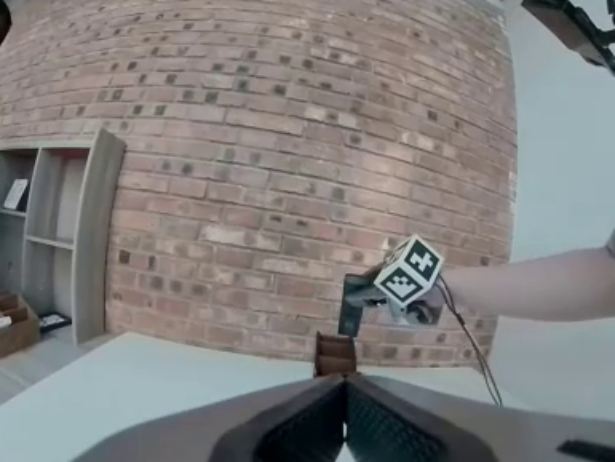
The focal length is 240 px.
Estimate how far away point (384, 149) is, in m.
0.722
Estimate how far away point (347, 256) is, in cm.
72.0
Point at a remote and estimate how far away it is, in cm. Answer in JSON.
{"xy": [350, 306], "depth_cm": 48.1}
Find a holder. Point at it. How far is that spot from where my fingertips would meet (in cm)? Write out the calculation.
Where the fingertips would meet: pixel (355, 367), depth ≈ 11.0 cm
Holder: pixel (337, 354), depth ≈ 59.5 cm
Ahead = object depth − fingertip depth = 59.5 − 11.0 = 48.5 cm
Right of the fingertips ≈ -1.2 cm
Down from the fingertips ≈ 19.7 cm
Distance = √(ahead² + right² + down²) = √(48.5² + (-1.2)² + 19.7²) = 52.4 cm
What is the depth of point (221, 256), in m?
0.656
